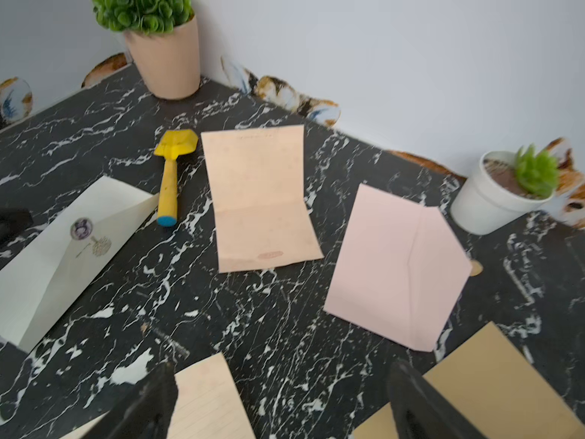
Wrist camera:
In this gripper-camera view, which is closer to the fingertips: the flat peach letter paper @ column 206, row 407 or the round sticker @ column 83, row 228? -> The flat peach letter paper.
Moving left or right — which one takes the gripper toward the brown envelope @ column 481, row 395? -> Right.
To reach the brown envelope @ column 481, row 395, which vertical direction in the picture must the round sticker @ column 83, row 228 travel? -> Down.
